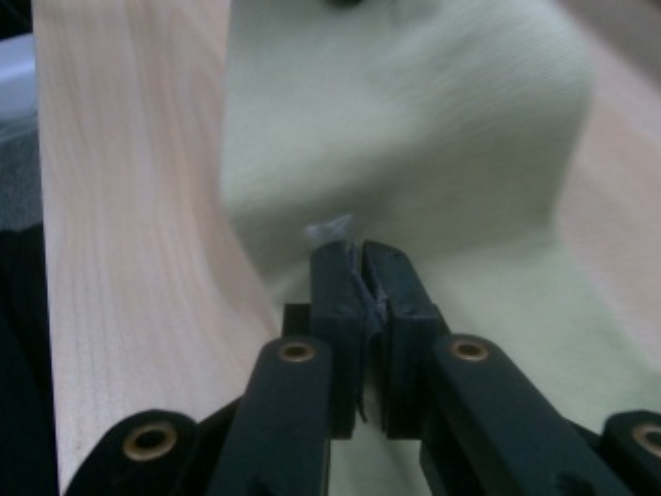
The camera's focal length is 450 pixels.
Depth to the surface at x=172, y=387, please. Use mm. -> Estimated at 117 mm.
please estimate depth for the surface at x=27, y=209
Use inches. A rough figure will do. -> I'd say 42 in.
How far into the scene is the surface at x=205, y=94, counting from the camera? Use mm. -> Close to 175 mm.
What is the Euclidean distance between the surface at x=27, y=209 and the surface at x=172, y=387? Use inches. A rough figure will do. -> I'd say 47 in.
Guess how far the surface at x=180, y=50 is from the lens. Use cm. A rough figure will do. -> It's roughly 19 cm from the lens.
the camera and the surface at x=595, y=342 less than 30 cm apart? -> yep
